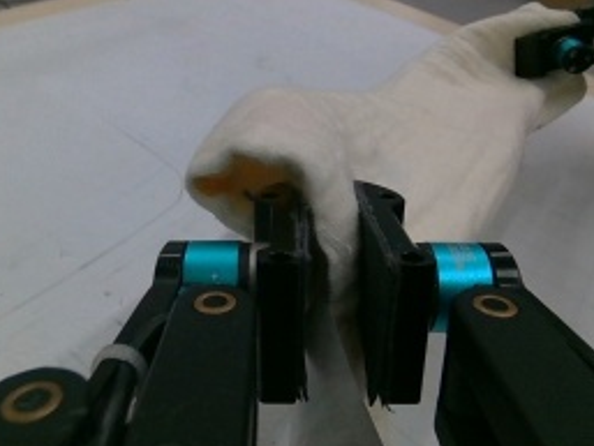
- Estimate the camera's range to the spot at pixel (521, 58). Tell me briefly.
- In camera coordinates, the spot at pixel (521, 58) has a depth of 27.7 centimeters.
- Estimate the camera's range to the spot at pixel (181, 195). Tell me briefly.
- In camera coordinates, the spot at pixel (181, 195) has a depth of 25.1 centimeters.
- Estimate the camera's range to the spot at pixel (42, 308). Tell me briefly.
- In camera coordinates, the spot at pixel (42, 308) has a depth of 19.0 centimeters.
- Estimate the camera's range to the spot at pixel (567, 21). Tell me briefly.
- In camera coordinates, the spot at pixel (567, 21) has a depth of 27.2 centimeters.
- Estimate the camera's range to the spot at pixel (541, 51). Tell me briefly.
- In camera coordinates, the spot at pixel (541, 51) has a depth of 27.3 centimeters.
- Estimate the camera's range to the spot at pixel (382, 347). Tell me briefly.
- In camera coordinates, the spot at pixel (382, 347) has a depth of 8.4 centimeters.
